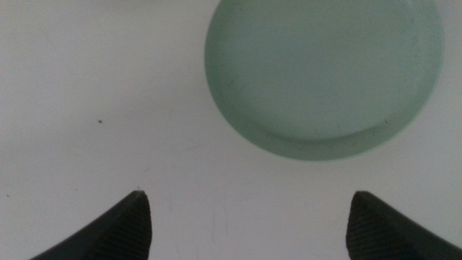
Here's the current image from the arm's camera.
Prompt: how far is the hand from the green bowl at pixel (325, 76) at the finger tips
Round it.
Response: It measures 0.19 m.

